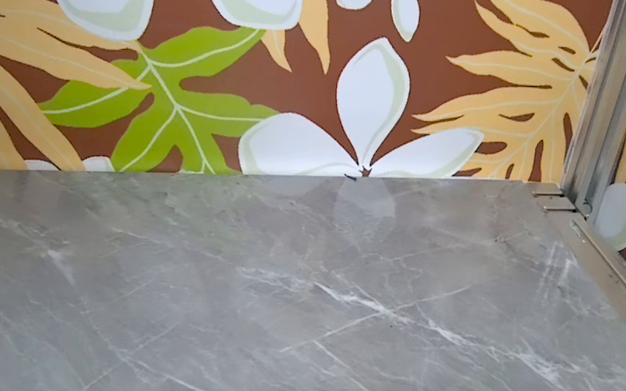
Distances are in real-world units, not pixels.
Prompt: How far are the point at x=344, y=240 and the point at x=560, y=301 from each other?
Response: 0.159 m.

Prompt: Given the point at x=494, y=125 and the point at x=560, y=301, return the one closer to the camera.
Response: The point at x=560, y=301.

Prompt: Give me the depth of the point at x=377, y=177.
Response: 0.473 m.

Prompt: From this vantage point, how far off is the point at x=386, y=112?
Response: 0.488 m.

Prompt: Distance from camera to the point at x=344, y=240: does it exceed 0.9 m? Reply YES or NO.
Response: NO.

